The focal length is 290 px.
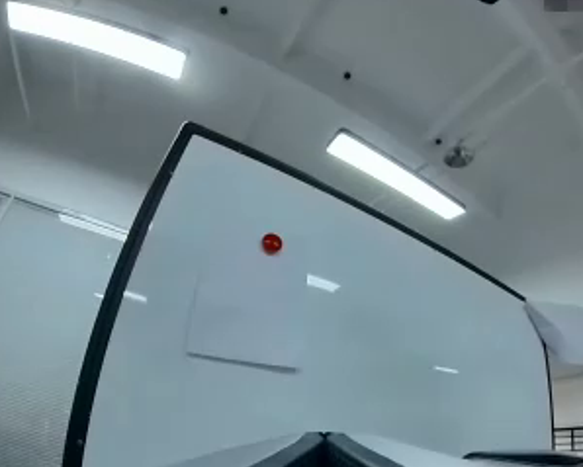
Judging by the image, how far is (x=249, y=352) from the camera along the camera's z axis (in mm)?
348

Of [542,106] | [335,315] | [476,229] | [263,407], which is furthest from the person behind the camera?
[476,229]

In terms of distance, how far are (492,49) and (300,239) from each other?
2.621 meters

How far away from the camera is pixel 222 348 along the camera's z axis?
0.336 meters

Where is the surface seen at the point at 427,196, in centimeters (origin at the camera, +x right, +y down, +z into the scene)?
(100.6, -30.4, 208.2)

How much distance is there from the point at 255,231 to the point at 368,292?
0.701ft

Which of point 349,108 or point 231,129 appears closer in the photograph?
point 349,108

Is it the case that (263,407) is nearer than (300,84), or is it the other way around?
(263,407)

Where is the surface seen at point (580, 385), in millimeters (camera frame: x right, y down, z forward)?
(6012, 2989, 3883)

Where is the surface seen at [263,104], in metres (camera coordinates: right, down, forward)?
(-0.259, -1.129, 2.561)

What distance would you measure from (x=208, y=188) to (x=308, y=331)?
0.252m

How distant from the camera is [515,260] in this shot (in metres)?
2.739

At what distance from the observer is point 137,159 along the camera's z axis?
2.801 meters

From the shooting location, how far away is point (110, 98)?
260.8cm

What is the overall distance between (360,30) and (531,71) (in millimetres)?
1461

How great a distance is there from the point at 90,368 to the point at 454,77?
2.909 metres

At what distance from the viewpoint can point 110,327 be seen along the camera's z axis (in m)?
0.295

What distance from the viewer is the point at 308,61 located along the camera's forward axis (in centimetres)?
238.3

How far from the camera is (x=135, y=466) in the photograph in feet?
0.771

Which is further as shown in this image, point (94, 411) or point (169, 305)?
point (169, 305)

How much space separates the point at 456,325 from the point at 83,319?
7.761 ft

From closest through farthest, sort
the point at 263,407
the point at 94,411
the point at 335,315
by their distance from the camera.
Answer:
1. the point at 94,411
2. the point at 263,407
3. the point at 335,315

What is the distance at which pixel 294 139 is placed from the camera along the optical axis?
2826mm
